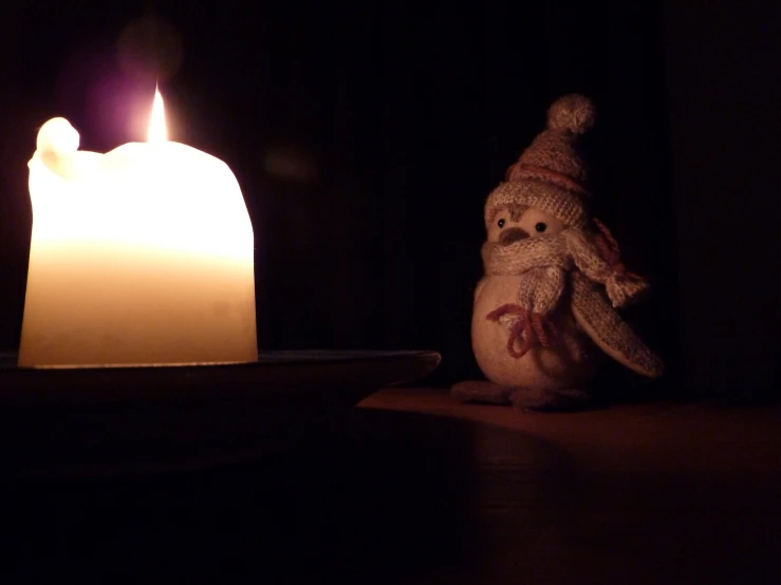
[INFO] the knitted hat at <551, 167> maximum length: 7.2 centimeters
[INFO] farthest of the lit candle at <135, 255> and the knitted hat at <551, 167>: The knitted hat
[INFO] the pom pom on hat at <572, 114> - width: 2.2 centimeters
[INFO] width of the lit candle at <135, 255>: 8.1 centimeters
